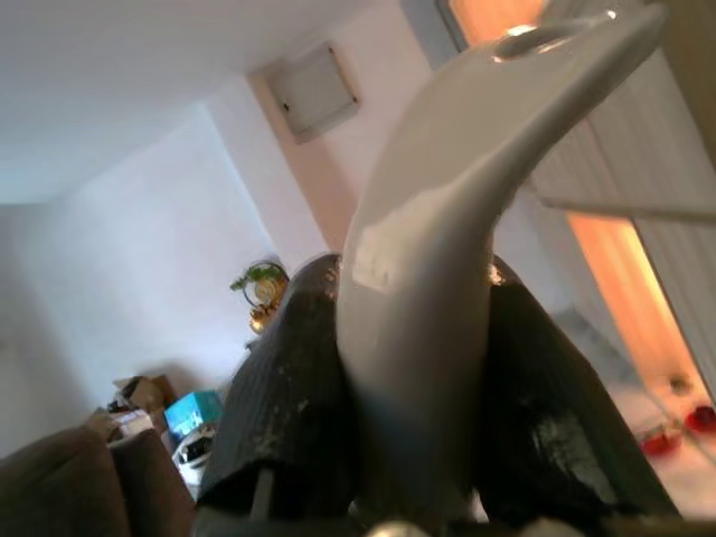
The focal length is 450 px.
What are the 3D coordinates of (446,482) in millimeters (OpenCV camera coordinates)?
(12, 31, 63)

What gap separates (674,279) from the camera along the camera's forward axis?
3.100 ft

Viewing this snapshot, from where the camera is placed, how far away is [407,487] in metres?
0.063

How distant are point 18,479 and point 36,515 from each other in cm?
8.4

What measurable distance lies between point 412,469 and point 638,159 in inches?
37.39

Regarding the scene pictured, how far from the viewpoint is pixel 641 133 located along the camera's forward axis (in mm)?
784

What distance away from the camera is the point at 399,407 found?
60 millimetres

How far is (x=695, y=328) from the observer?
0.958 m

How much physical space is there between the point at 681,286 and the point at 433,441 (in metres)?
1.084

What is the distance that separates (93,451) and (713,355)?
1.293m

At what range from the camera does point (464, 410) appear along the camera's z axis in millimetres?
61

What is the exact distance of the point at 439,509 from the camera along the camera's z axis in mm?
63

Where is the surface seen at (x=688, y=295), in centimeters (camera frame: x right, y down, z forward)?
(67.2, 6.9, 91.4)

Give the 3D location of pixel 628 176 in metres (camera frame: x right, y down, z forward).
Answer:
(0.540, -0.173, 0.900)

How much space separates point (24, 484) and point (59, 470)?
6.8 cm

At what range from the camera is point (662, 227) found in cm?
88.0

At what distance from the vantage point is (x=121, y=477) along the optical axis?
899mm
